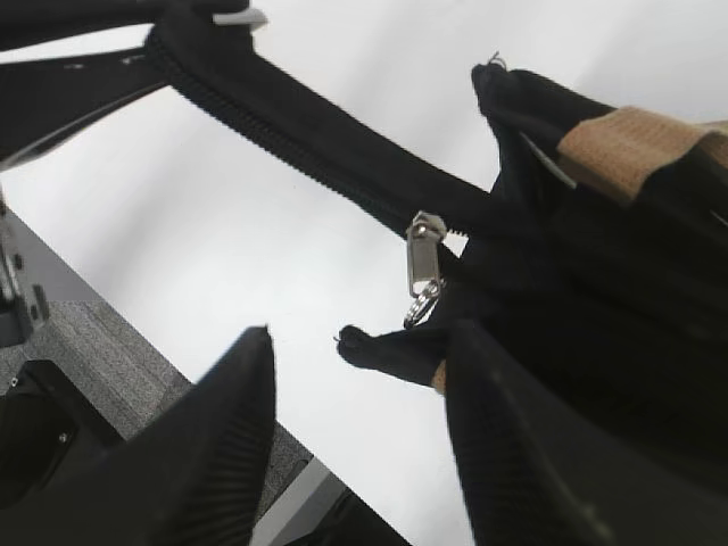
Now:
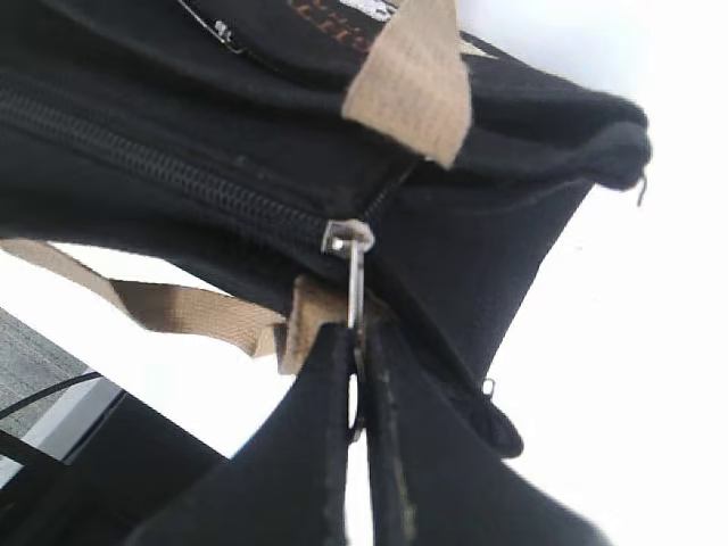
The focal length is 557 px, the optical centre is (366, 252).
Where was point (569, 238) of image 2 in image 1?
out of view
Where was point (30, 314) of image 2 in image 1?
[335, 444]
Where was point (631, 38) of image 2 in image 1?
out of view
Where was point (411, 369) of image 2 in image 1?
on the gripper
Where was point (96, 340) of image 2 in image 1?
[397, 481]
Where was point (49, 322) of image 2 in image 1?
[353, 455]
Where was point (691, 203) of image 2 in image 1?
out of view
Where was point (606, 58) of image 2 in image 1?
out of view
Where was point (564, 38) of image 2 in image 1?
out of view
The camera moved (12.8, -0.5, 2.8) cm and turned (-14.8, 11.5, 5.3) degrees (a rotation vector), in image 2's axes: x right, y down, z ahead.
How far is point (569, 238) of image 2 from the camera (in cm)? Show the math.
Same point in image 1: out of view, so can't triangulate
Estimated depth ≈ 28.6 cm
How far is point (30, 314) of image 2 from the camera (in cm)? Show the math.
Same point in image 1: (335, 444)
Lens distortion: small
Corrected for the turn = (335, 444) rotated by (14.8, -11.5, -5.3) degrees = (236, 303)
Disparity in x = 236 − 30 = 206 px
Pixels from centre = 236 − 366 = -130 px
Depth = (focal length × move right − pixels from centre × move ahead) / disparity = (557 × 12.8 − (-130) × 2.8) / 206 = (7129.6 − (-364)) / 206 = 7493.6 / 206 = 36.4 cm
